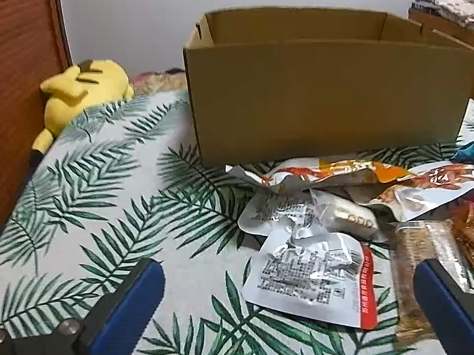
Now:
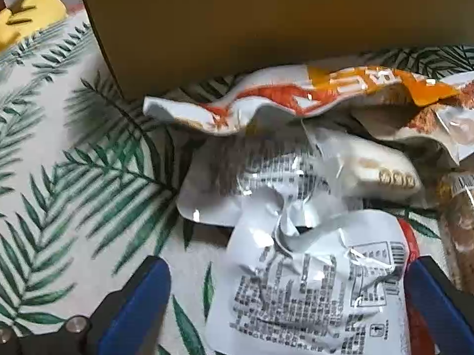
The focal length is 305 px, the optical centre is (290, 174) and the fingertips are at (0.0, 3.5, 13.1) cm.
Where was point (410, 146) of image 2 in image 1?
[377, 210]
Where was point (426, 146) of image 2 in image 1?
[386, 210]
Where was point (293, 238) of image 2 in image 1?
[298, 240]
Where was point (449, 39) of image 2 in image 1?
[427, 139]
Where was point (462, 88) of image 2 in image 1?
[421, 175]
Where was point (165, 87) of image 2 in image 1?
[231, 163]
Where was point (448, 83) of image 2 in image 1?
[413, 171]
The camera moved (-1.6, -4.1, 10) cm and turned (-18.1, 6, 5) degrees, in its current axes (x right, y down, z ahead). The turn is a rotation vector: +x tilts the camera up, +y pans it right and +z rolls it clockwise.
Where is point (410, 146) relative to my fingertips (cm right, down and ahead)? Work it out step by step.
In image 1: (377, 210)
Lens distortion: small
Without the rotation = (377, 210) rotated by (18.1, -6, -5) degrees = (343, 107)
Shift in x = 343 - 410 = -67 px
Pixels from centre = 343 - 290 = 53 px
Depth = (focal length * move right - pixels from centre * move ahead) / shift = (305 * (-1.6) - 53 * 10) / (-67) = (-488 - 530) / (-67) = -1018 / (-67) = 15.2 cm
Right of the camera: about 6.4 cm
Down from the camera: about -1.5 cm
Offset = (right, down, depth) - fingertips = (6.4, -1.5, 15.2) - (0.0, 3.5, 13.1) = (6.4, -5.0, 2.1) cm
Would the fingertips close on that exact spot? no
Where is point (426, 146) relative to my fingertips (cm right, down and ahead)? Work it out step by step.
In image 1: (386, 210)
Lens distortion: noticeable, but triangulation still works here
Without the rotation = (386, 210) rotated by (18.1, -6, -5) degrees = (351, 106)
Shift in x = 351 - 426 = -75 px
Pixels from centre = 351 - 290 = 61 px
Depth = (focal length * move right - pixels from centre * move ahead) / shift = (305 * (-1.6) - 61 * 10) / (-75) = (-488 - 610) / (-75) = -1098 / (-75) = 14.6 cm
Right of the camera: about 7.1 cm
Down from the camera: about -1.5 cm
Offset = (right, down, depth) - fingertips = (7.1, -1.5, 14.6) - (0.0, 3.5, 13.1) = (7.1, -5.0, 1.5) cm
Would the fingertips close on that exact spot? no
